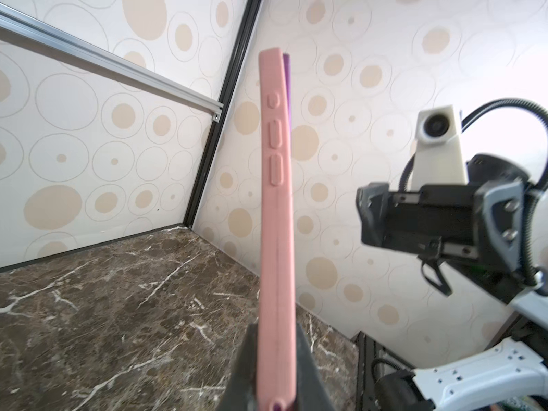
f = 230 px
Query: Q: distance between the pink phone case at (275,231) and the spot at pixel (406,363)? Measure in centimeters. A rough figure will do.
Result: 82
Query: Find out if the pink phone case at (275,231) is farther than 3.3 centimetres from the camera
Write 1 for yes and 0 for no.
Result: 1
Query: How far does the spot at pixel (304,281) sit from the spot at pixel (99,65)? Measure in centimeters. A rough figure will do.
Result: 75
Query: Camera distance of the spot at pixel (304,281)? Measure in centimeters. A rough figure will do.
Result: 79
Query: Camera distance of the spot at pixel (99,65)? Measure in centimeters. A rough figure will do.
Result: 46
